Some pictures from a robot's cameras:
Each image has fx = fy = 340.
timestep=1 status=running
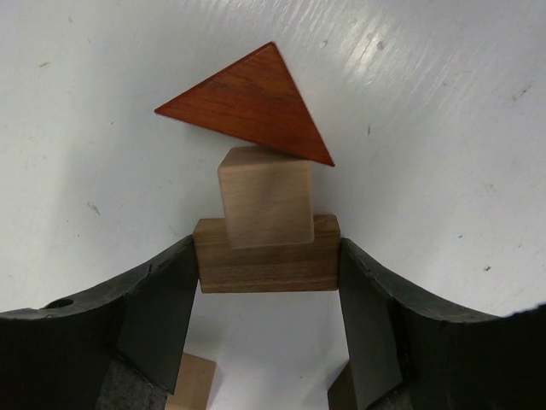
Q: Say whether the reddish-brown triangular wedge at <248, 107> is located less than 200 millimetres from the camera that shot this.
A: yes
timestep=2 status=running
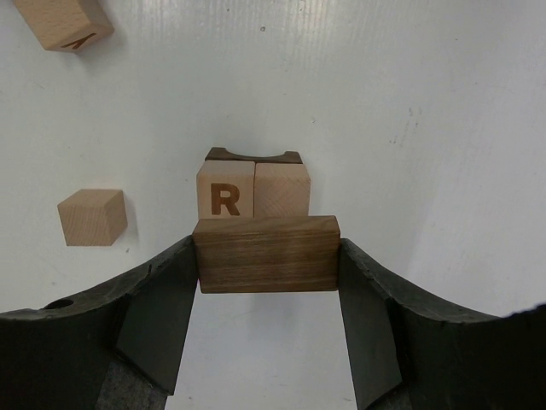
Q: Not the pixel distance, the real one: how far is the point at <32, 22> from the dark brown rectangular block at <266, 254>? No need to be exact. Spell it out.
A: one hundred sixty-nine millimetres
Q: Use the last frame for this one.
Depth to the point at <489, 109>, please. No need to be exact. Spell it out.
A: two hundred twenty-six millimetres
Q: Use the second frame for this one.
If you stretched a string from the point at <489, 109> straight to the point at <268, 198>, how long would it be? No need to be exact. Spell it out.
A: one hundred sixty-seven millimetres
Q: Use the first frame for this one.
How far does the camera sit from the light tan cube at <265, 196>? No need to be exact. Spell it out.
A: one hundred ten millimetres
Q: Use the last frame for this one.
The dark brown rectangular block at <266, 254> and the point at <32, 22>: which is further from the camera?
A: the point at <32, 22>
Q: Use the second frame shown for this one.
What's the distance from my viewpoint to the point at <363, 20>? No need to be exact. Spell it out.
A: two hundred two millimetres
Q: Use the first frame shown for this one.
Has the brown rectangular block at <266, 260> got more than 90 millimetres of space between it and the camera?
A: yes
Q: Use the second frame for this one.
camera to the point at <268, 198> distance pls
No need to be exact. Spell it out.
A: one hundred eighty-one millimetres
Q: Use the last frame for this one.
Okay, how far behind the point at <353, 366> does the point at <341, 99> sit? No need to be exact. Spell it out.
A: one hundred six millimetres
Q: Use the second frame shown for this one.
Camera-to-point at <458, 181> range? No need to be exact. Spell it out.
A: two hundred forty-five millimetres
